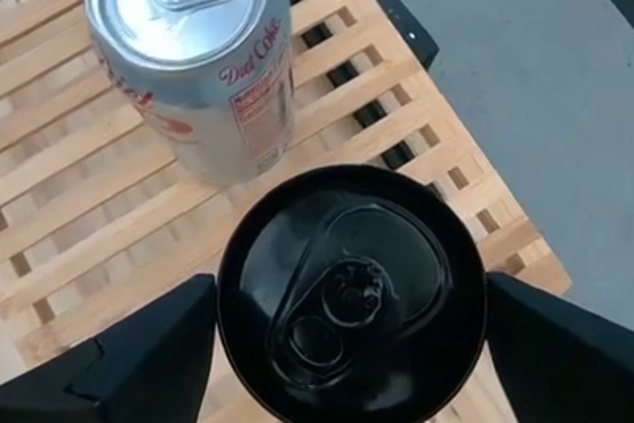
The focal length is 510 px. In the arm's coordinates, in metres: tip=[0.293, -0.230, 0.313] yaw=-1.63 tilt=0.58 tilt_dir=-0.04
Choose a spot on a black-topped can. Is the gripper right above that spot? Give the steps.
Black-topped can: pixel (349, 305)
Where the gripper would land: (356, 292)
Offset right in the image ≈ -0.003 m
Offset up in the image ≈ -0.003 m
Image right, in the arm's axes = (cos(yaw), sin(yaw)) = (cos(-1.63), sin(-1.63)) = (-0.059, -0.998)
Image up, in the arm's axes = (-sin(yaw), cos(yaw)) = (0.998, -0.059)
Move = offset right * image right + offset up * image up = -0.003 * (-0.059, -0.998) + (-0.003) * (0.998, -0.059) = (-0.003, 0.003) m
Goal = tip + move = (0.293, -0.230) + (-0.003, 0.003) = (0.290, -0.227) m
Length of the move = sqrt((-0.003)^2 + 0.003^2) = 0.004 m
Lined up (within 0.02 m)? 0.004 < 0.02, so yes
